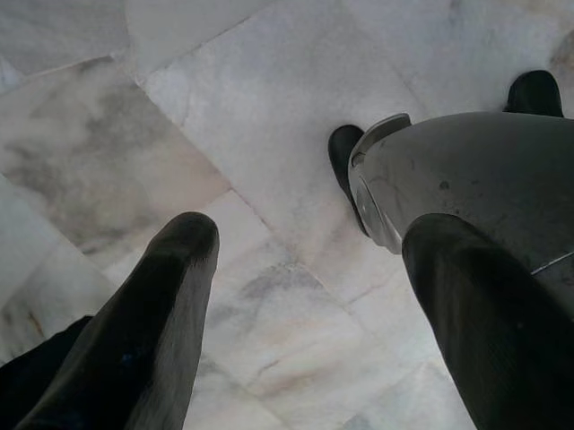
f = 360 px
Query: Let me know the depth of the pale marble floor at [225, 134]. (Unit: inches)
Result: 22.5 inches
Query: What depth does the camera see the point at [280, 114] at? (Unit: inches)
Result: 22.0 inches
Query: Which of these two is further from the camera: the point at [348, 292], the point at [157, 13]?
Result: the point at [348, 292]
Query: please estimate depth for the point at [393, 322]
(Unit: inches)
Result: 25.5 inches
